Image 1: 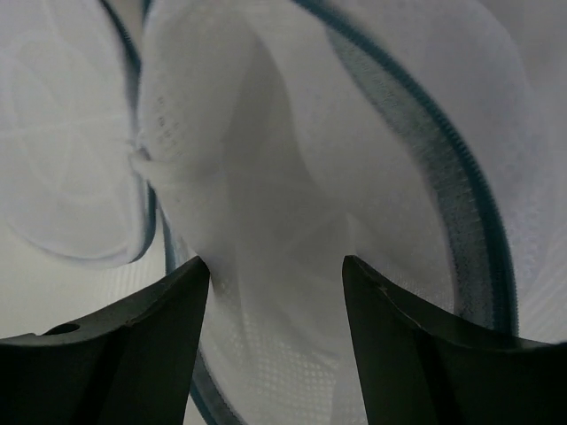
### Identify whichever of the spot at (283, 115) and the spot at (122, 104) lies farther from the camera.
The spot at (122, 104)

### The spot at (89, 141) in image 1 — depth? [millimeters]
194 mm

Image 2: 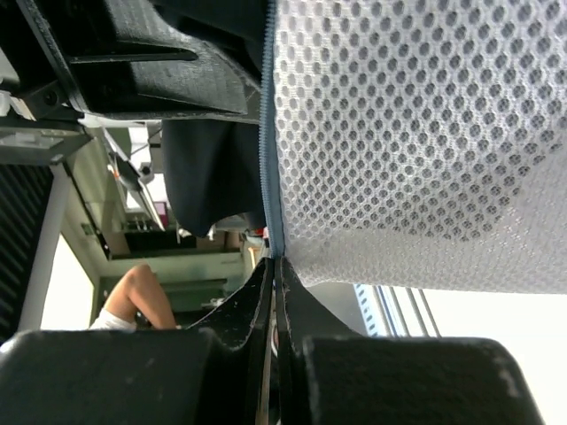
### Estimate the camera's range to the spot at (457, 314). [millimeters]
286 mm

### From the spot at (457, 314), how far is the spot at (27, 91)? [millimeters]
315 mm

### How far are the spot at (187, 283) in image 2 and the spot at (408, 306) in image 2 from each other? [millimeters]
5989 mm

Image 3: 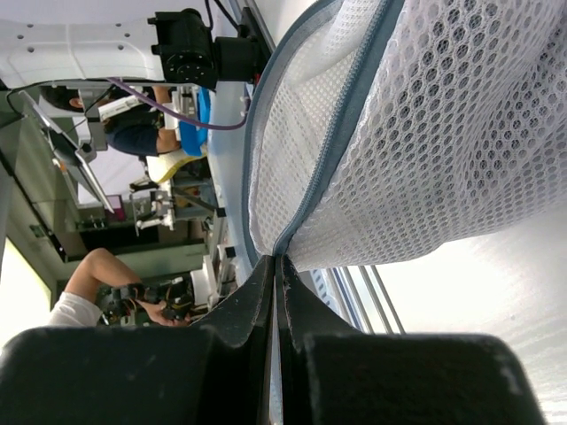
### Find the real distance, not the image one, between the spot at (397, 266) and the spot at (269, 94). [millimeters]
174 mm

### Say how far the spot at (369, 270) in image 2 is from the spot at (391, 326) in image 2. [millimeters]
272 mm

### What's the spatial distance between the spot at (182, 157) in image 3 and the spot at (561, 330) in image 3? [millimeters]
1812 mm

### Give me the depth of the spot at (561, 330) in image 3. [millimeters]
170 mm

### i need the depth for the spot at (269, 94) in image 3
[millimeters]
202 mm

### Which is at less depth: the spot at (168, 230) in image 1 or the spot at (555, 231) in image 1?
The spot at (555, 231) in image 1

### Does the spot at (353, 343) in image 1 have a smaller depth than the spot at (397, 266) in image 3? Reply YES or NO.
YES

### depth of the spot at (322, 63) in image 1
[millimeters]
135 mm

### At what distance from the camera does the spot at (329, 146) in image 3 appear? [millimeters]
109 mm

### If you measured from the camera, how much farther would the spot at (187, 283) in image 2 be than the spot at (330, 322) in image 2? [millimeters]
5886 mm

